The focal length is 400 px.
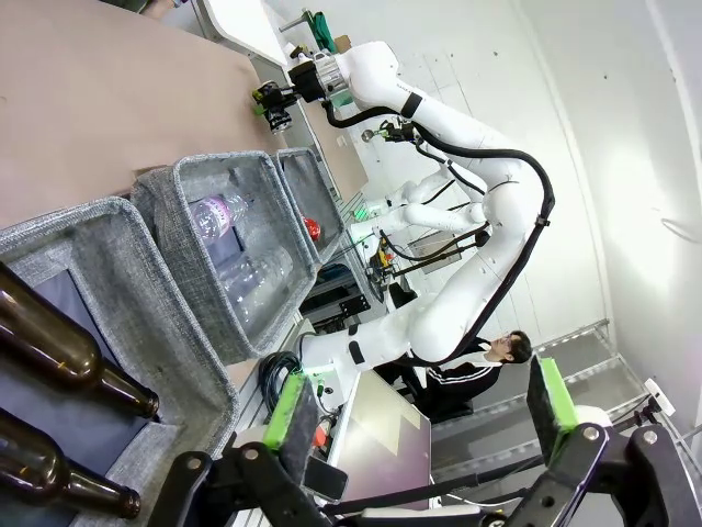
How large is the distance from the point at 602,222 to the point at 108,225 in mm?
3081

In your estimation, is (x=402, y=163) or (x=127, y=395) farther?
(x=402, y=163)

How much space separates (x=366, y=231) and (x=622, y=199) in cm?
178.3

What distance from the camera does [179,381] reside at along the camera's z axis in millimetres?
338

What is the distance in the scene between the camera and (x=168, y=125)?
522 millimetres

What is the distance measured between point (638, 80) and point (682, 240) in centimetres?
93.7

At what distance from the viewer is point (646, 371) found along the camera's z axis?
6.976 feet

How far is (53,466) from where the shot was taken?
17.6 centimetres

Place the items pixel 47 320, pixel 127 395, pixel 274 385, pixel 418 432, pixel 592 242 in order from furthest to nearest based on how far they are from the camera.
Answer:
pixel 592 242, pixel 418 432, pixel 274 385, pixel 127 395, pixel 47 320

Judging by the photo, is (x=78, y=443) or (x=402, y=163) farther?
(x=402, y=163)

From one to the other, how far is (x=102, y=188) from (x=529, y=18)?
11.968 ft

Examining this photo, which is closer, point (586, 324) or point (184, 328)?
point (184, 328)

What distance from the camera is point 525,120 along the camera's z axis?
9.500 ft

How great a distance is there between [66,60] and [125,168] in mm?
161

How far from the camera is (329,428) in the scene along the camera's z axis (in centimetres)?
97.7

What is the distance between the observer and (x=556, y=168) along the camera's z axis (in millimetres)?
2891

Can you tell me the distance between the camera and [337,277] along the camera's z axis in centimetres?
224.2

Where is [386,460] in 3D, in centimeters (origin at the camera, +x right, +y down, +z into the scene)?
(10.4, 55.9, 107.1)

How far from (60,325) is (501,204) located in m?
0.72

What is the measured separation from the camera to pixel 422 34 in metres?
2.88

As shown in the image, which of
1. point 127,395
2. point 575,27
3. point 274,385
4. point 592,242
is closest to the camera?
point 127,395

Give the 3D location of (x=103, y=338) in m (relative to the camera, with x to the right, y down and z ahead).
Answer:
(-0.221, 0.062, 0.304)

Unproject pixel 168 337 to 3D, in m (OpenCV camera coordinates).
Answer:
(-0.160, 0.060, 0.321)
